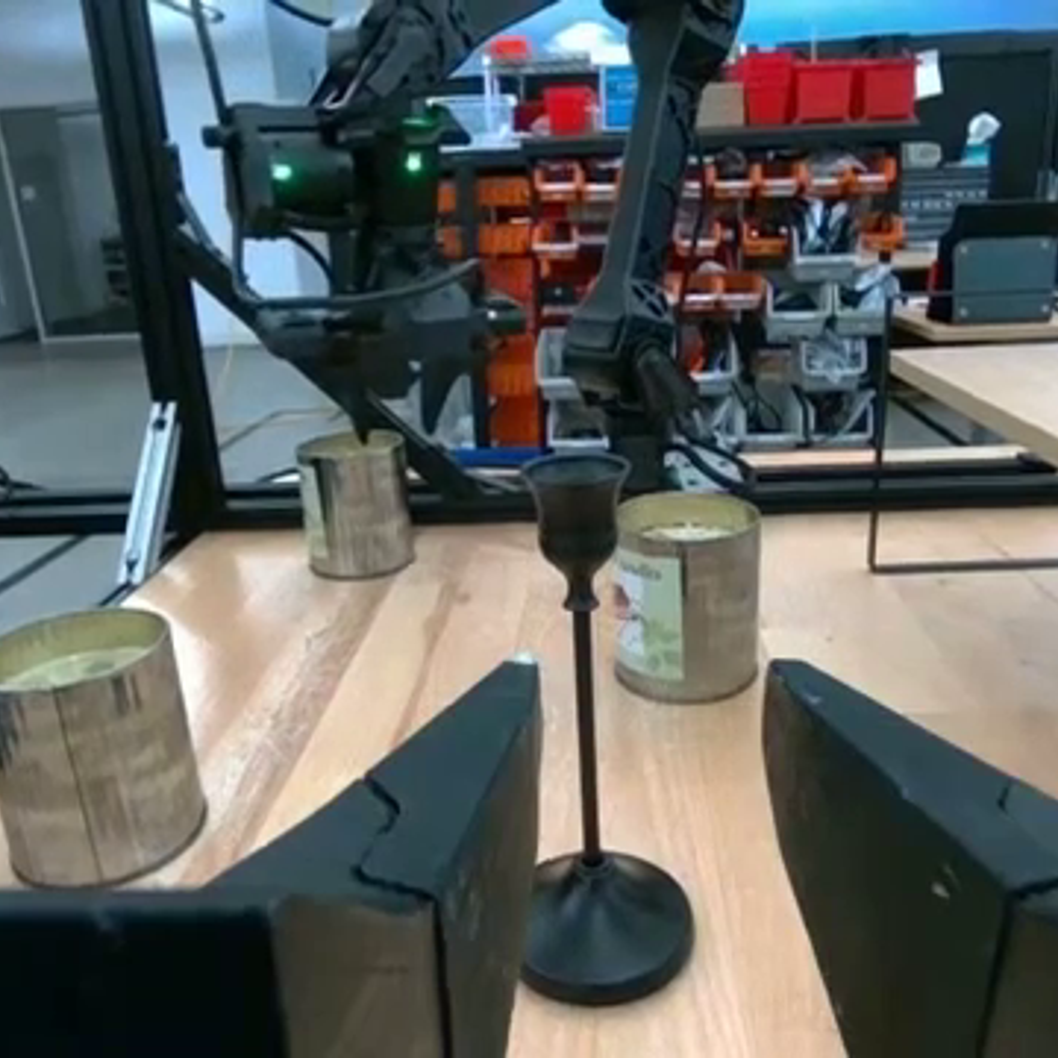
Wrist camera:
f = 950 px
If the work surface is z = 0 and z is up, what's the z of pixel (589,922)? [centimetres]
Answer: 1.6
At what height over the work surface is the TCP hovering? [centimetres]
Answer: 19.2
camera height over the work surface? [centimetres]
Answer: 24.7
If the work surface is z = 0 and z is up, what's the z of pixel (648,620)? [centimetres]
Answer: 4.5
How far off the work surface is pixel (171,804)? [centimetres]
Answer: 2.2
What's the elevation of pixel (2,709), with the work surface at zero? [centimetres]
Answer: 8.1
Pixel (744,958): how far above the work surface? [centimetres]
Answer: 0.0
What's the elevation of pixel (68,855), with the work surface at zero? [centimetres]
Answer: 1.6
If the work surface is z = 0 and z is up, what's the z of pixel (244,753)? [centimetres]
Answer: 0.0
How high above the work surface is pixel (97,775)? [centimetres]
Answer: 4.9
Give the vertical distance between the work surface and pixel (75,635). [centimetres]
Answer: 8.2
